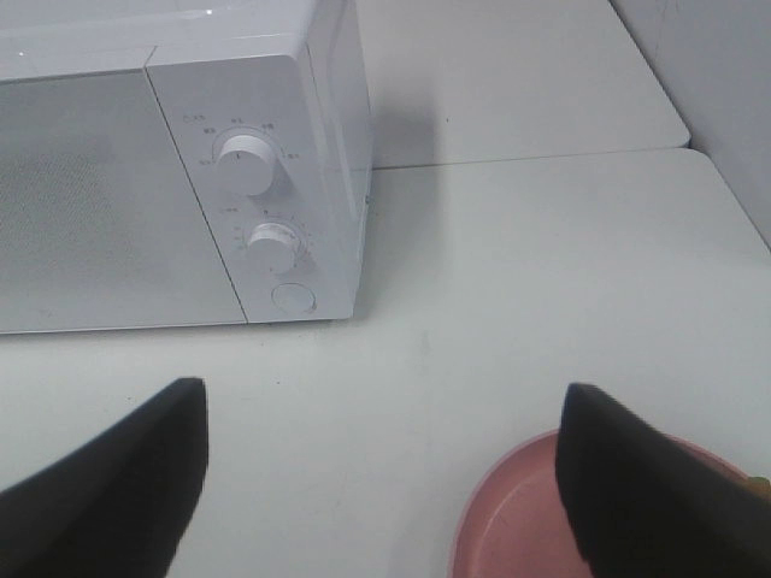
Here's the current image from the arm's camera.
width of the round button at (247, 159)?
1.4 in
What's the distance to the pink plate from the camera position?
14.7 in
